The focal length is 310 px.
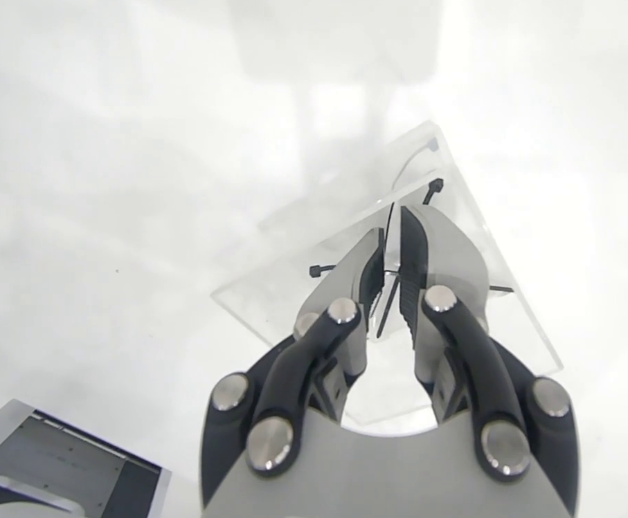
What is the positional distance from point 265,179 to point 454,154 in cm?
7.7

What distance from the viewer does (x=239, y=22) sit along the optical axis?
0.102 m

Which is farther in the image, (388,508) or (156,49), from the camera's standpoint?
(156,49)

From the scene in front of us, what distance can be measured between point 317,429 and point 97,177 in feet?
0.473

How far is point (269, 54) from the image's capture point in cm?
10.5

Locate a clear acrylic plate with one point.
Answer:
(516, 327)

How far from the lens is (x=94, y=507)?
0.605 meters

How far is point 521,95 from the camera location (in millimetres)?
86

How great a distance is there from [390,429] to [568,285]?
161 millimetres

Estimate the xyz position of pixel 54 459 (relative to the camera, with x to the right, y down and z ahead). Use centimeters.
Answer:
(-38.1, 30.2, 63.1)

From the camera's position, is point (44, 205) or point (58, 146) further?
point (44, 205)

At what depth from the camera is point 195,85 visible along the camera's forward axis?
0.389 feet

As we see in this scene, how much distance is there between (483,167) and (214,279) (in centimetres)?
14.1

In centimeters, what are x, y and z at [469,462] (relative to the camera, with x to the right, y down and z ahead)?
(2.9, 3.7, 5.6)

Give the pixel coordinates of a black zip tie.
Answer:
(388,306)

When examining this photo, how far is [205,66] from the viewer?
0.114m

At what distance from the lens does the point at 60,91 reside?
0.135m

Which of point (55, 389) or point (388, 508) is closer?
point (388, 508)

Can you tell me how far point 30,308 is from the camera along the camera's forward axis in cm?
22.7
